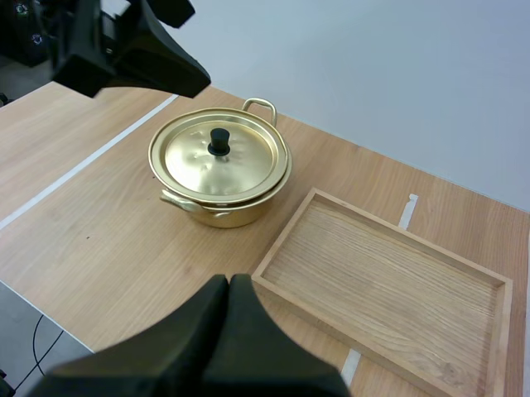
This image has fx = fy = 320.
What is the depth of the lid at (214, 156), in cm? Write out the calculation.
Real span ≈ 16.8 cm
Edge pixels: (149, 156), (287, 156)
Span in pixels = 287 - 149 = 138 px
Depth = focal length × real span / span in pixels = 320 × 16.8 / 138 = 39.0 cm
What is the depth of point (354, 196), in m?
0.463
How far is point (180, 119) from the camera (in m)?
0.428
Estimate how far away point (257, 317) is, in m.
0.082
